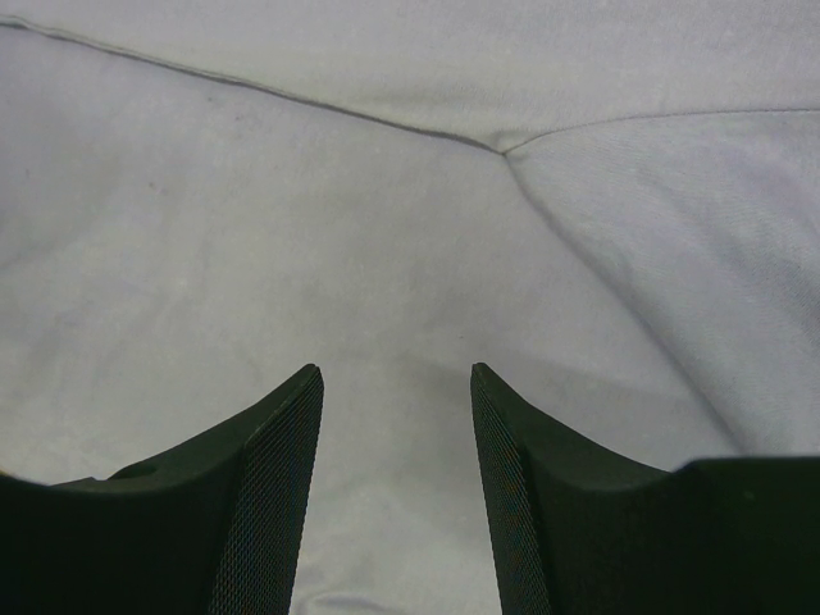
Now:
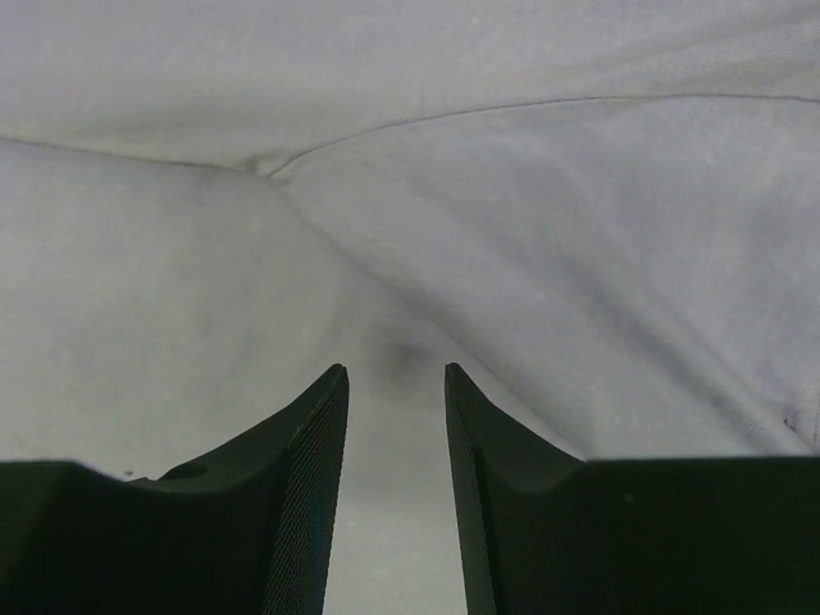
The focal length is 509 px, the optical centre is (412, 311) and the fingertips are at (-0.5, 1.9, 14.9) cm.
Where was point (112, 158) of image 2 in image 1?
[378, 124]
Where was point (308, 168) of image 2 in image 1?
[544, 148]
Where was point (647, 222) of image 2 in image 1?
out of view
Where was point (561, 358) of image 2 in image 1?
[764, 366]
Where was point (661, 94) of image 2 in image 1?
out of view
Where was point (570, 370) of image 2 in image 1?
[771, 381]
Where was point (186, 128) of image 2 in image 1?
[446, 104]
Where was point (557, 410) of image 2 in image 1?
[749, 420]
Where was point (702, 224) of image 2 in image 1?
out of view
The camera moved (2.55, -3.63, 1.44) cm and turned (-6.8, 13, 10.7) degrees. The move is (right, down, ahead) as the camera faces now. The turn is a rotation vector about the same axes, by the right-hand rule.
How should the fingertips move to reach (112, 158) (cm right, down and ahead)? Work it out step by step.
Same point in image 1: (378, 124)
Lens distortion: small
With the camera's turn undone = (378, 124) rotated by (6.8, -13, -10.7) degrees = (209, 62)
Parallax in x = 209 − 112 = 97 px
Pixels from centre = 209 − 412 = -203 px
Depth = (focal length × move right − pixels from centre × move ahead) / parallax = (509 × 2.55 − (-203) × 1.44) / 97 = (1297.95 − (-292.32)) / 97 = 1590.27 / 97 = 16.4 cm
Right of the camera ≈ -9.8 cm
Down from the camera ≈ -5.0 cm
Offset = (right, down, depth) − fingertips = (-9.8, -5.0, 16.4) − (-0.5, 1.9, 14.9) = (-9.3, -6.9, 1.5) cm
Between the fingers? no
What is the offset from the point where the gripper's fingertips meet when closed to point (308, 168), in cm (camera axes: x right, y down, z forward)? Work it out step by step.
Same point in image 1: (544, 148)
Lens distortion: small
With the camera's turn undone = (544, 148) rotated by (6.8, -13, -10.7) degrees = (391, 72)
Parallax in y = 72 − 168 = -96 px
Pixels from centre = 72 − 311 = -239 px
Depth = (focal length × move down − pixels from centre × move ahead) / parallax = (509 × (-3.63) − (-239) × 1.44) / (-96) = (-1847.67 − (-344.16)) / (-96) = -1503.51 / (-96) = 15.7 cm
Right of the camera = (x − centre x) × depth / focal length = (308 − 412) × 15.7 / 509 = -3.2 cm
Down from the camera = (y − centre y) × depth / focal length = (168 − 311) × 15.7 / 509 = -4.4 cm
Offset = (right, down, depth) − fingertips = (-3.2, -4.4, 15.7) − (-0.5, 1.9, 14.9) = (-2.7, -6.3, 0.8) cm
Between the fingers? no
